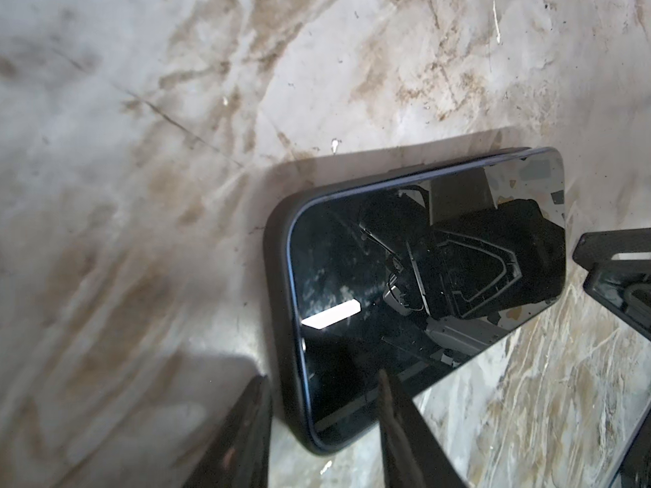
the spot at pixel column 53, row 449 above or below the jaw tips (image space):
Below.
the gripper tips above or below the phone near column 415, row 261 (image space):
Below.
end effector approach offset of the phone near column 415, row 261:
0.031 meters.
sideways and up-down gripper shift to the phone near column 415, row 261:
Right by 0.032 meters / up by 0.022 meters.
